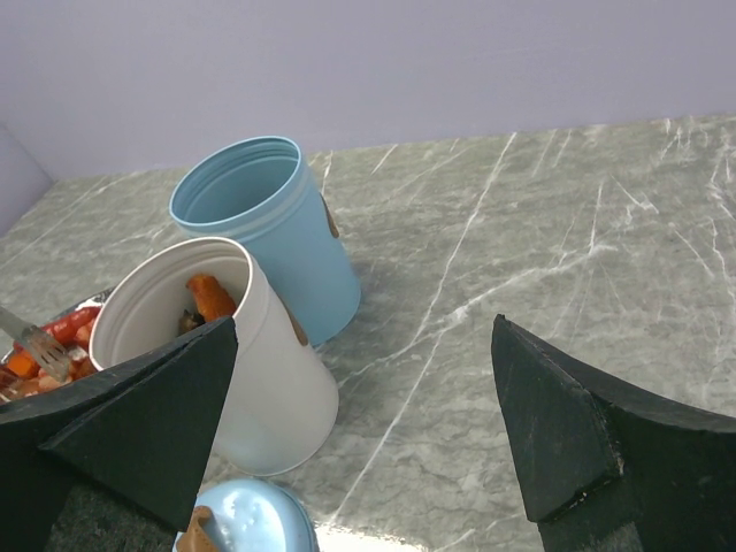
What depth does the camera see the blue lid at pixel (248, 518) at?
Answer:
0.297 m.
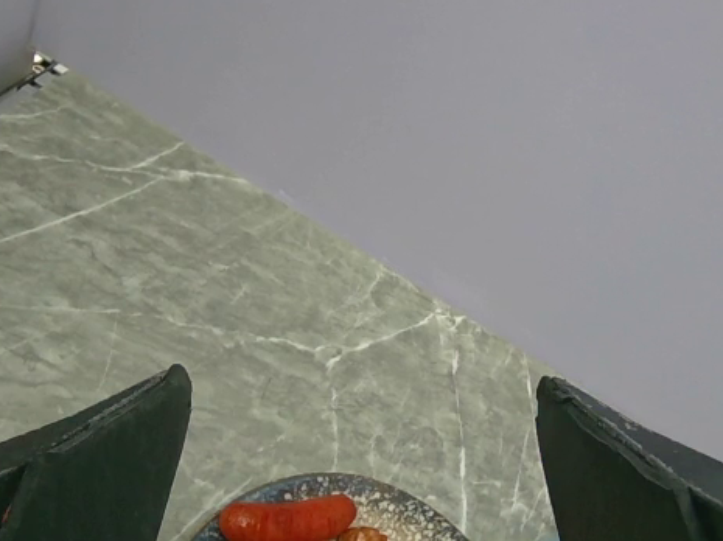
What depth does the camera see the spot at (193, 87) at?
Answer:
0.568 m.
